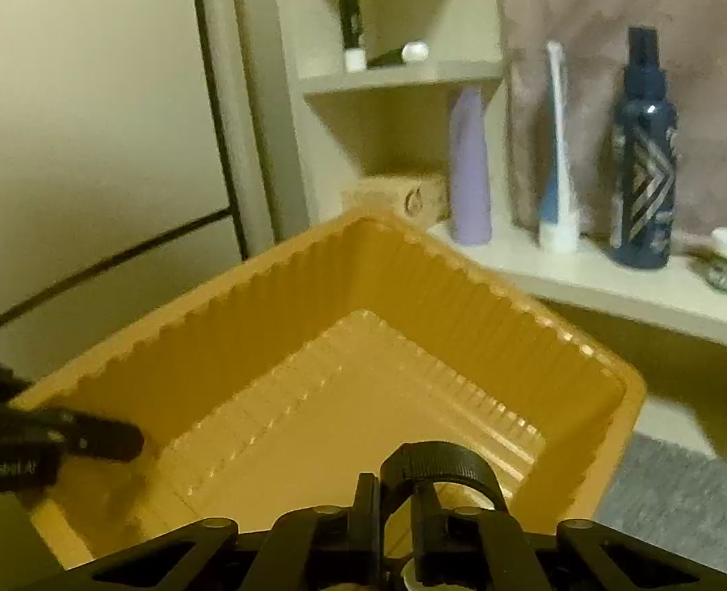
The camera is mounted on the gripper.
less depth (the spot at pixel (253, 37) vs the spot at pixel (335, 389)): The spot at pixel (335, 389).
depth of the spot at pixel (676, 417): 30 centimeters.
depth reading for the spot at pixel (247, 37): 52 centimeters.
